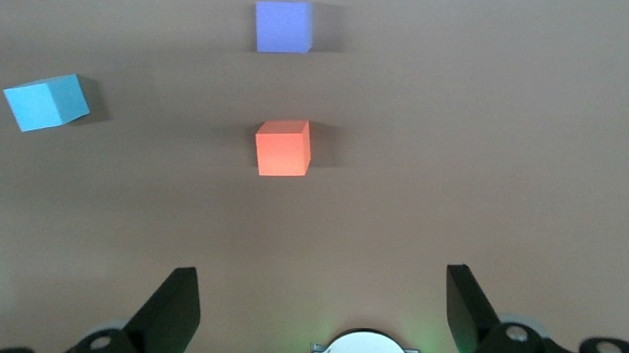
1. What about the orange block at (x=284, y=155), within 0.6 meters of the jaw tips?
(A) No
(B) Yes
B
